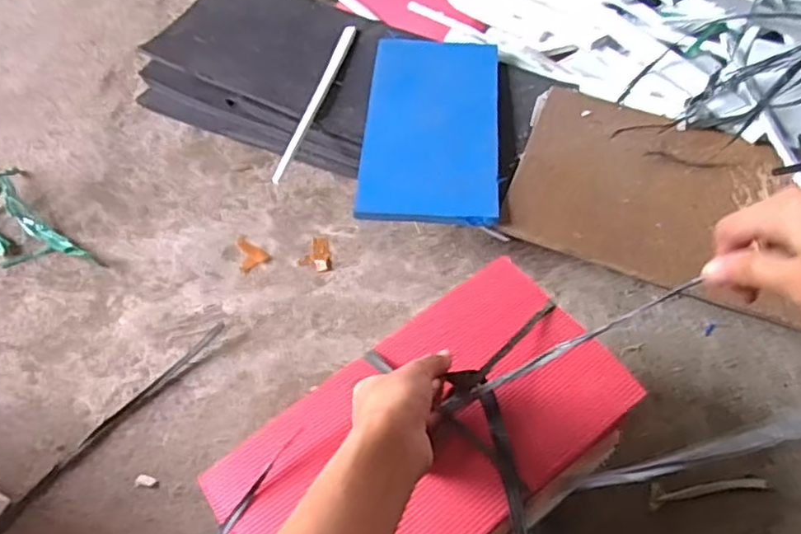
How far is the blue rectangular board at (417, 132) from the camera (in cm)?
73.8
